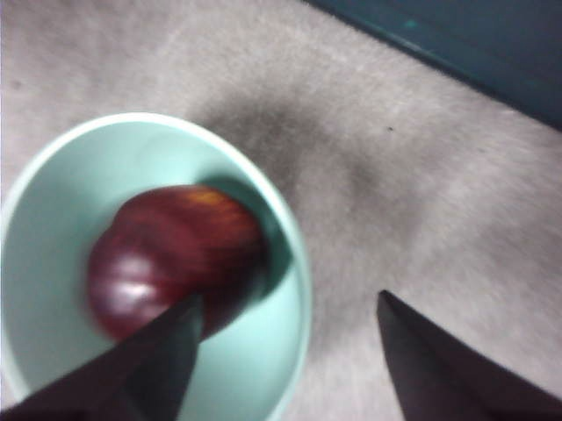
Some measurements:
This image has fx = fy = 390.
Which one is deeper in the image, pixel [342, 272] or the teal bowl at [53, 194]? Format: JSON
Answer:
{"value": "pixel [342, 272]"}
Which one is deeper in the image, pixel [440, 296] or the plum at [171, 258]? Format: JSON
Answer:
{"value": "pixel [440, 296]"}
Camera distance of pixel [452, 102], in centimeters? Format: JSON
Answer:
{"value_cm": 15.3}
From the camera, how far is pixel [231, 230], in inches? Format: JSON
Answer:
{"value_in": 5.3}
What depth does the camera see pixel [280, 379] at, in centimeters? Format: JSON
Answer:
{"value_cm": 12.8}
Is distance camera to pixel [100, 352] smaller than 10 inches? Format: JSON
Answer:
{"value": true}
